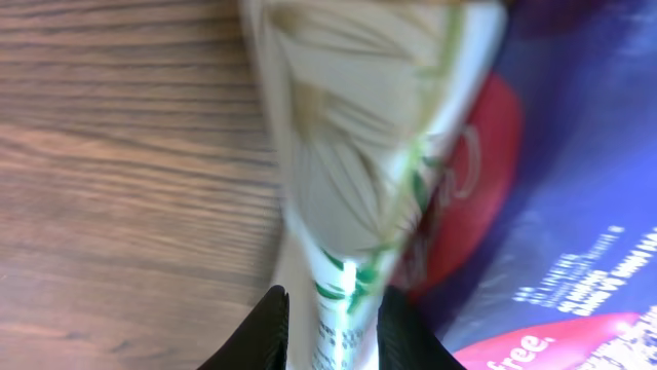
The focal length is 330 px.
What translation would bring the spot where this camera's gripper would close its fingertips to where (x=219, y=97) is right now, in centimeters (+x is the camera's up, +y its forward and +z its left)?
(6.2, 1.2, 3.5)

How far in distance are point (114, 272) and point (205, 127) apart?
0.114 m

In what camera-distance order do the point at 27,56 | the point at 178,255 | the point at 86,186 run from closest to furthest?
the point at 27,56 → the point at 86,186 → the point at 178,255

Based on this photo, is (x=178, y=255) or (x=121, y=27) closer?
(x=121, y=27)

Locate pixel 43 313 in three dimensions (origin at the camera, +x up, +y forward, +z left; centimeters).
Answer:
(-8.2, 21.3, 18.4)

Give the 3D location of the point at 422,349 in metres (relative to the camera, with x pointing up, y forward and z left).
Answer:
(-0.030, 0.061, -0.017)

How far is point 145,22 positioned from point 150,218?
84 millimetres

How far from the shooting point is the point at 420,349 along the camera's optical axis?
61mm

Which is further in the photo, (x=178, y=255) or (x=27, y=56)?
(x=178, y=255)

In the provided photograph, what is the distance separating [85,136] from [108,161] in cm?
1.2

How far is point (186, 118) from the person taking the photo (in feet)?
0.373

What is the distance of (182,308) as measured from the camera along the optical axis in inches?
7.42

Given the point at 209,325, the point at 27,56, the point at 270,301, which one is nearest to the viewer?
the point at 270,301

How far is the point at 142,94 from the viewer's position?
0.110m

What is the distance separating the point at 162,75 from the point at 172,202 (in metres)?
0.055

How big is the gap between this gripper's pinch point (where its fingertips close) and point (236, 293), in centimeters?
9.3

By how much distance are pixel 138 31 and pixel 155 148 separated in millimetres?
41

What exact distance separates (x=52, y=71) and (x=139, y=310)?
0.143m

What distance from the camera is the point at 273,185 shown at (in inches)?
4.98

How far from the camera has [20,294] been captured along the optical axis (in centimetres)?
20.1

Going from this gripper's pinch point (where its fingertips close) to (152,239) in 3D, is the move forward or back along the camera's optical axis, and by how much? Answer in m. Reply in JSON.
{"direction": "forward", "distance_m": 0.060}

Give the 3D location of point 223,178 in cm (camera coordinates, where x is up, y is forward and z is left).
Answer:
(0.3, 12.7, 4.1)

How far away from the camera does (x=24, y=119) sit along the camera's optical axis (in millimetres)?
122

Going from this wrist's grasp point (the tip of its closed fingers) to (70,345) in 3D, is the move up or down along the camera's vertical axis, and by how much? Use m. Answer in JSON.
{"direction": "down", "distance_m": 0.081}

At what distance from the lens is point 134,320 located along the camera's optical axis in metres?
0.203

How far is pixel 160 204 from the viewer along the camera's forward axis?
14.0 cm

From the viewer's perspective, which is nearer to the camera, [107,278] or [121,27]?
[121,27]
